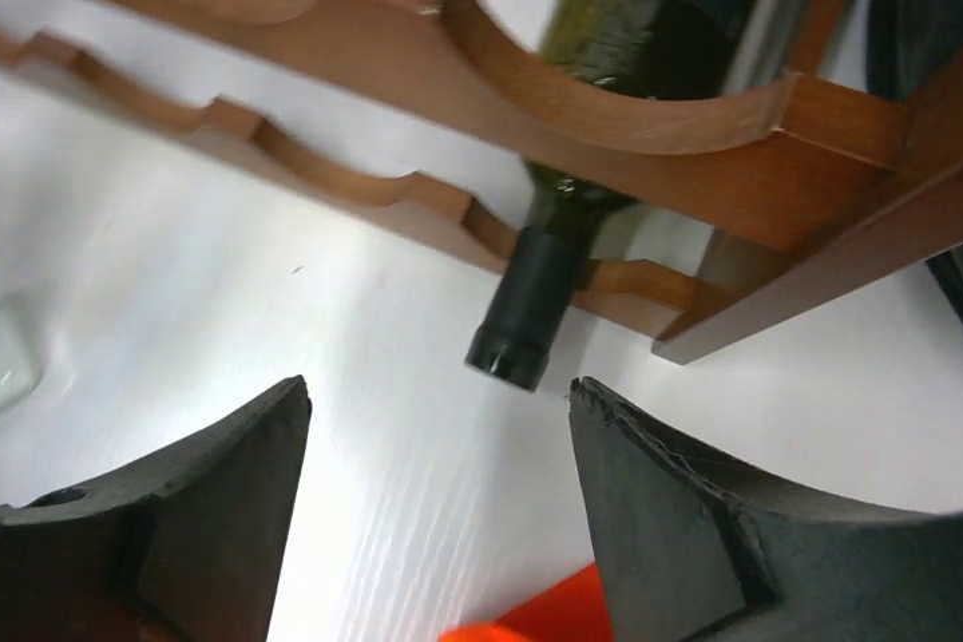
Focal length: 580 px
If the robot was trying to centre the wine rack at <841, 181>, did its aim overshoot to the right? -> no
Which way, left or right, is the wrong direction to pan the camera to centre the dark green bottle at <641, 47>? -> left
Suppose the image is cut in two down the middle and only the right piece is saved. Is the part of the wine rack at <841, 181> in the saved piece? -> yes
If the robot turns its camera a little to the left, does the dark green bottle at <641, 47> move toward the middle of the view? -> no
